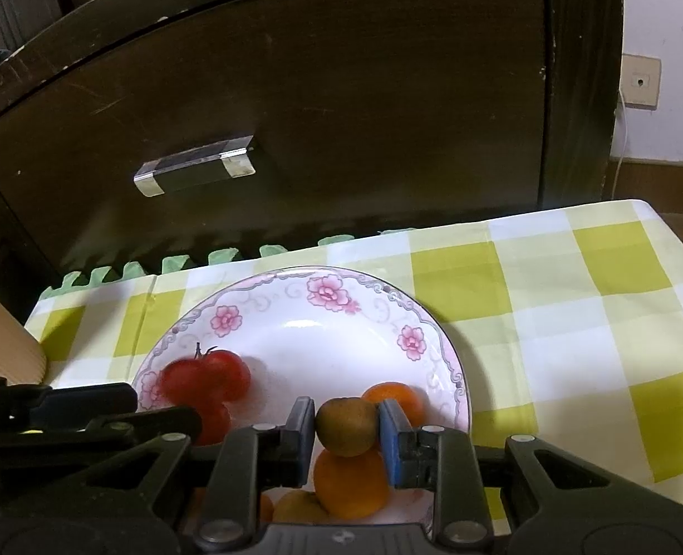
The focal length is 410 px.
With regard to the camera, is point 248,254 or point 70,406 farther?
point 248,254

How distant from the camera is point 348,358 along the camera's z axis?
22.1cm

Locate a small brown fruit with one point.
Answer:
(346, 426)

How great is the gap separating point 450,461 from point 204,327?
192 mm

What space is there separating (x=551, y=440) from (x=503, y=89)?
0.626ft

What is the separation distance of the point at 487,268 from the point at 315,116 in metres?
0.140

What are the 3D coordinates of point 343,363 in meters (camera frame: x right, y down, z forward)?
(0.001, 0.046, 0.221)

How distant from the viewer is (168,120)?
243 millimetres

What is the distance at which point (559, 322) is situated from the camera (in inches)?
8.28

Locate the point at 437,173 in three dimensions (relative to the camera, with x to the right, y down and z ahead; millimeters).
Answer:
(61, -67, 257)

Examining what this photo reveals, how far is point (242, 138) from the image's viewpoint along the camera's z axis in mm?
249

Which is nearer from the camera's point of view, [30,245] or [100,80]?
[100,80]

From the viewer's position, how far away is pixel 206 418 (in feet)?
0.612

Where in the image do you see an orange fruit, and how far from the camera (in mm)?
(350, 485), 152 mm

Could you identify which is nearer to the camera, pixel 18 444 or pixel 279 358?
pixel 18 444

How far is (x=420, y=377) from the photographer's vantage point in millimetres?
195

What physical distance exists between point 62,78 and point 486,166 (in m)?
0.294

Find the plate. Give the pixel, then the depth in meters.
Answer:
[339, 292], 0.233 meters

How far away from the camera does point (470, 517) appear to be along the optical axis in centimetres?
5.8

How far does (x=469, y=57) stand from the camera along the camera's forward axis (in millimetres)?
199
